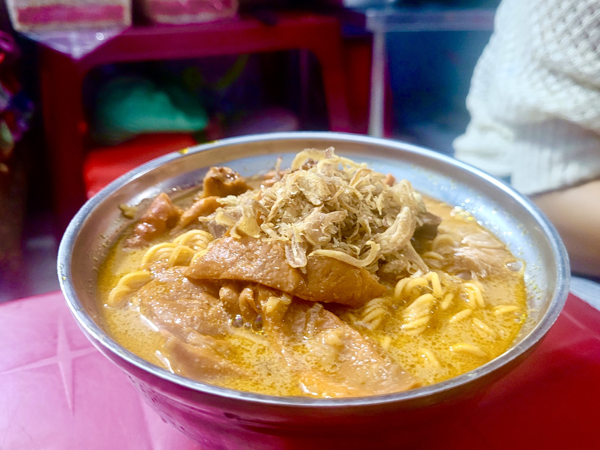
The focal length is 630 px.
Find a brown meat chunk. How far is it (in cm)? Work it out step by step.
Location: (286, 276)
Edges: (203, 256), (383, 290)
Size in pixels = sqrt((383 - 203)^2 + (290 - 256)^2) = 183 px
Physical size ≈ 6.9 cm
Distance = focal length * physical size / size in pixels = 630 * 6.9 / 183 = 23.8 cm
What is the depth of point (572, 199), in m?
0.34
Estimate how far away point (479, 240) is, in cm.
28.4
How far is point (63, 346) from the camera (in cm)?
26.7
